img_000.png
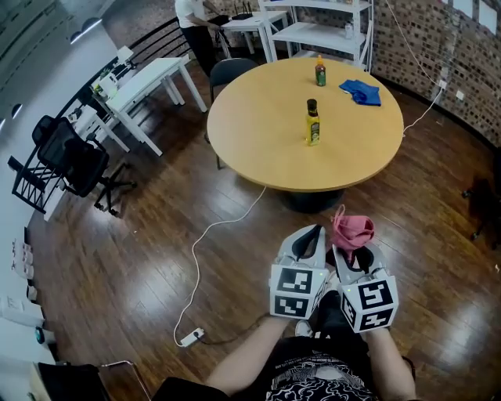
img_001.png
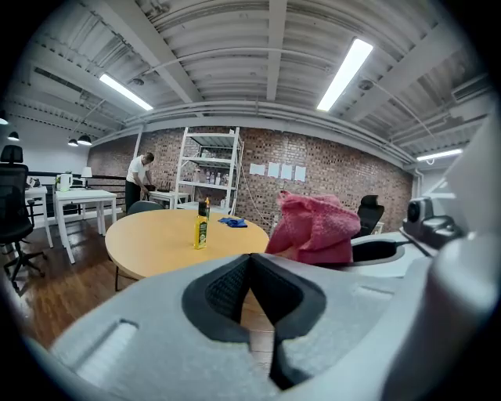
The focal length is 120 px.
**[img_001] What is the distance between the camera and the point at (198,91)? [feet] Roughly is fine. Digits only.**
6

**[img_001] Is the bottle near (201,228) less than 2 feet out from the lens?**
Yes

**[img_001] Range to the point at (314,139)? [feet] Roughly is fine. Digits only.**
7

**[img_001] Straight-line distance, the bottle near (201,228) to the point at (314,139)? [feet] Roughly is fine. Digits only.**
9

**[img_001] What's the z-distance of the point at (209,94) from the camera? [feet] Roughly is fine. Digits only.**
7

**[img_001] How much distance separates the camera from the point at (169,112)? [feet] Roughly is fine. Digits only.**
7

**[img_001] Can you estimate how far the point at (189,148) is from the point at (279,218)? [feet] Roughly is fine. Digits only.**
8

